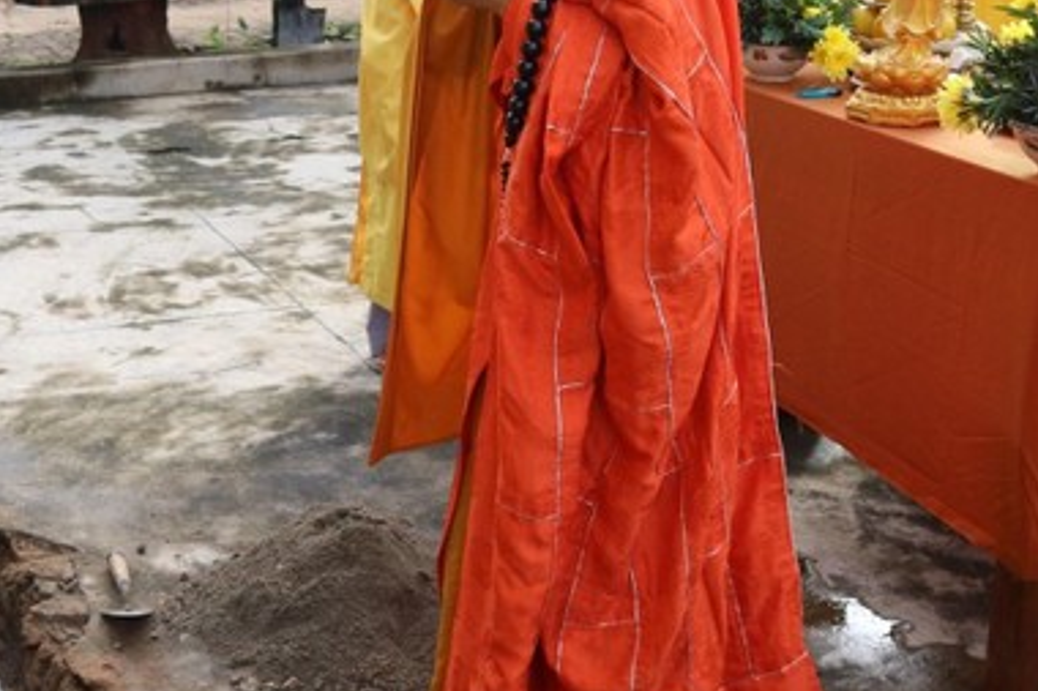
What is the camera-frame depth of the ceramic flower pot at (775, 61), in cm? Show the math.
Edge pixels: (742, 58), (807, 61)
Real span across the view: about 13.4 cm
Span in pixels = sqrt((807 - 742)^2 + (61 - 58)^2) = 65 px
Focal length: about 1820 px
Distance from the camera = focal length * real span / span in pixels = 1820 * 13.4 / 65 = 375.2 cm
